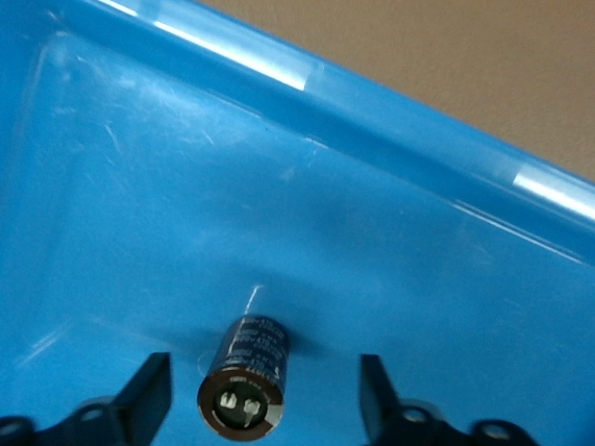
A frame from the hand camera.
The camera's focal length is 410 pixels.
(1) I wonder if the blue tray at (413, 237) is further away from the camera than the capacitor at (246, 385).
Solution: yes
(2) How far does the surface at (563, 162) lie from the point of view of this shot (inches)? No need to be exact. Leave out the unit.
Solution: 6
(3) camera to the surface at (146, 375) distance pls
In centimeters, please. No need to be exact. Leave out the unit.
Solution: 13
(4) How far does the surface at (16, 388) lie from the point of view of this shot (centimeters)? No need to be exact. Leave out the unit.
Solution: 19
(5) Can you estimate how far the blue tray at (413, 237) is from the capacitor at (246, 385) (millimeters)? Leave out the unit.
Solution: 87
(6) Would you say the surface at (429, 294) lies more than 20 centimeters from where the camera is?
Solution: no
